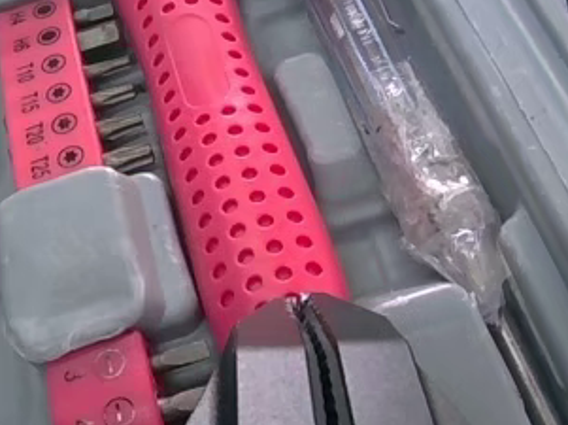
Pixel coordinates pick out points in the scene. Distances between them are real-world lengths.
The estimated distance from pixel column 412, row 55 to pixel column 482, row 382 is 5.9 centimetres.
The estimated distance from pixel column 295, row 174 to pixel column 95, row 163 is 3.3 centimetres.
The estimated distance from pixel column 495, row 67 to pixel column 517, row 10 is 1.3 centimetres.
